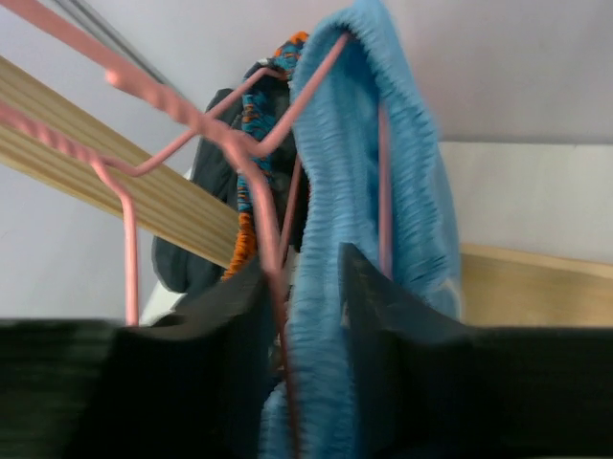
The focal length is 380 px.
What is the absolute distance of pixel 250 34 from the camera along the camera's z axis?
21.20 inches

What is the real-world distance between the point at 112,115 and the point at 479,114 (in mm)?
686

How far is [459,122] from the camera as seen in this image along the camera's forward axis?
53.7 centimetres

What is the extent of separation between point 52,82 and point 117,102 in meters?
0.118

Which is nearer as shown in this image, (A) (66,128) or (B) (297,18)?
(A) (66,128)

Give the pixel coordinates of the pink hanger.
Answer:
[192,125]

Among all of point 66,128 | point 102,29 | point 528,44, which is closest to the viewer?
point 66,128

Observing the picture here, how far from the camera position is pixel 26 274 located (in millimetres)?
658

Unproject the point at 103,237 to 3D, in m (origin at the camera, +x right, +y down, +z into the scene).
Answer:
(-0.427, 0.016, 0.764)

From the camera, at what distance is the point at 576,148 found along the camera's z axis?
49.7cm

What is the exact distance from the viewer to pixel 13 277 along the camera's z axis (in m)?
0.644

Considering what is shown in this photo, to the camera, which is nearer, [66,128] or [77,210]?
[66,128]

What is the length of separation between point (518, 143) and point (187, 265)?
1.650ft

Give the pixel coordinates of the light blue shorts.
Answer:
[335,143]

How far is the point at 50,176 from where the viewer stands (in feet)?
0.595

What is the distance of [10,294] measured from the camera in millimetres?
642

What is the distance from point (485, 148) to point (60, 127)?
56.3 cm

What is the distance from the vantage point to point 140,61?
0.698 m

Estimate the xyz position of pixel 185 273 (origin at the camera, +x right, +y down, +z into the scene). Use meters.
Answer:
(-0.178, 0.063, 0.529)
